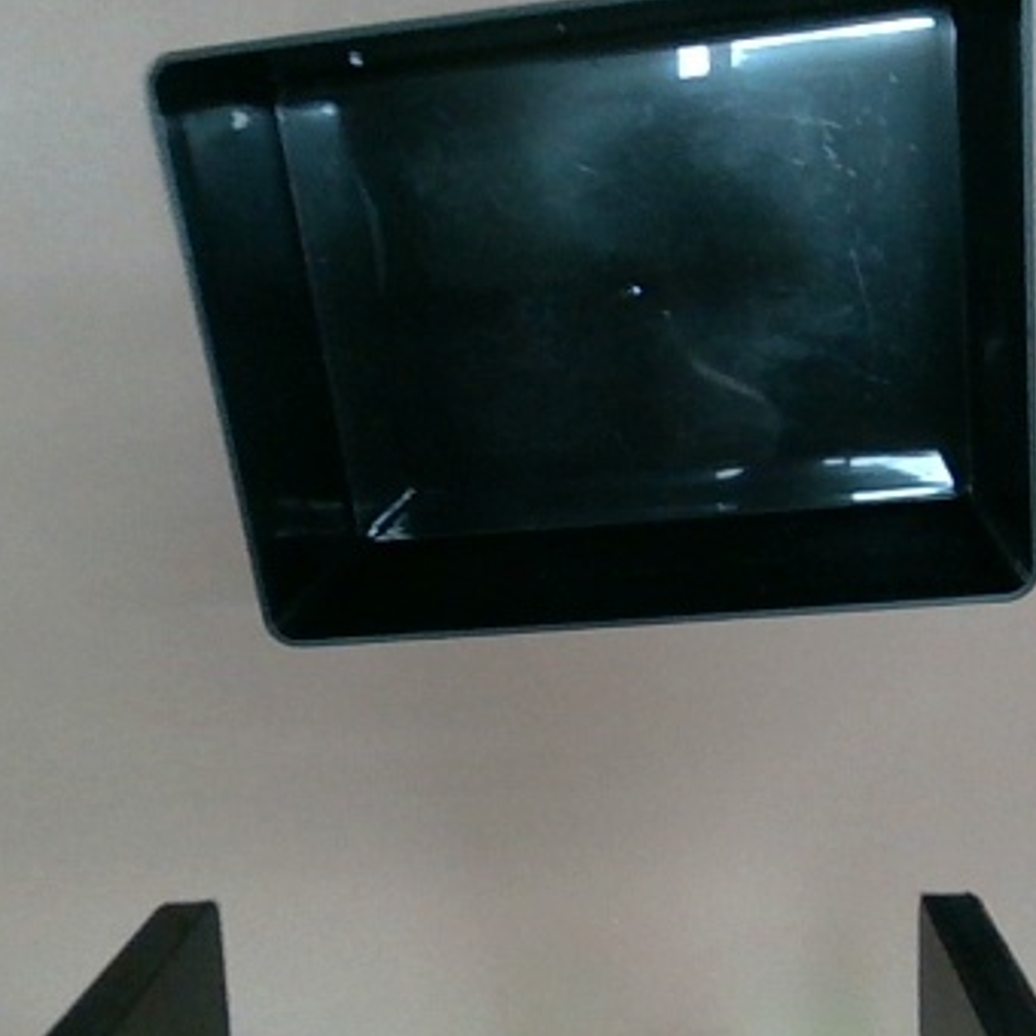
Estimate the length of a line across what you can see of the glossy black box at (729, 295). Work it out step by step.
Real size ≈ 32.2 cm
Endpoints: (206, 337), (1026, 272)
Size in pixels = √((1026 − 206)² + (337 − 272)²) = 823 px
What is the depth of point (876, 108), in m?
0.51
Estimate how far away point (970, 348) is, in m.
0.53
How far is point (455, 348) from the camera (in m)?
0.56
